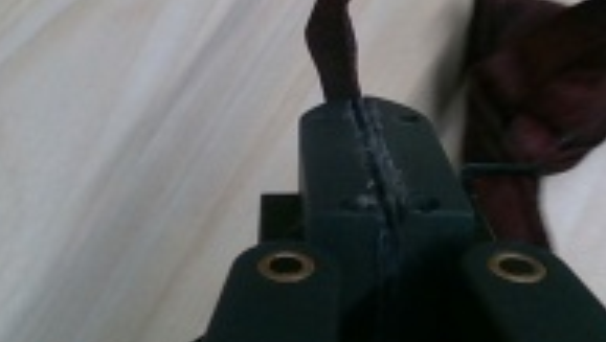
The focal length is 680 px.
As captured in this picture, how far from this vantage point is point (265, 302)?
7.1 cm

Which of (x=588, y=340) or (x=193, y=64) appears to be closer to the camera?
(x=588, y=340)

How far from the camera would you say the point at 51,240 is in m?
0.175

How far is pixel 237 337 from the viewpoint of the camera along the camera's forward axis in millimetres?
66

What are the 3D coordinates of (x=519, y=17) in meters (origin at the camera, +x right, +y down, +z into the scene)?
(0.062, -0.044, 0.193)

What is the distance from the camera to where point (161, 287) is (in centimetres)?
17.5

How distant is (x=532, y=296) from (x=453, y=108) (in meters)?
0.128

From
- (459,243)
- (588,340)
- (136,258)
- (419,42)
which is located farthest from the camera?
(419,42)

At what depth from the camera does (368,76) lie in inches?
7.63

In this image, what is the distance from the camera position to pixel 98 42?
0.187m

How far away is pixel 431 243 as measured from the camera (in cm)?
8.6

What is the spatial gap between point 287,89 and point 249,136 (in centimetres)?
1.7

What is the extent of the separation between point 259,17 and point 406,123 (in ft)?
0.277

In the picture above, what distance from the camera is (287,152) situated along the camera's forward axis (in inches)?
7.33

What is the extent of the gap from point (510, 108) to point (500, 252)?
0.348 feet

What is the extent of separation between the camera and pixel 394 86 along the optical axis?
0.636 ft

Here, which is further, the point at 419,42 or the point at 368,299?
the point at 419,42

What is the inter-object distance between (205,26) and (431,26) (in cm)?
6.6

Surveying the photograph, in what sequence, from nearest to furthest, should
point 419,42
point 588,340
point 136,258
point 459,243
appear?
point 588,340 < point 459,243 < point 136,258 < point 419,42

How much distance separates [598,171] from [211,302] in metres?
0.114

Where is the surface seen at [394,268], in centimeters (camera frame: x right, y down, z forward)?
(1.1, 1.2, 8.7)

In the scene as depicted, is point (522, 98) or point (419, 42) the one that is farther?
point (419, 42)

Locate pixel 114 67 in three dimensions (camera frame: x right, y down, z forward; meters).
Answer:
(-0.052, -0.029, 0.186)
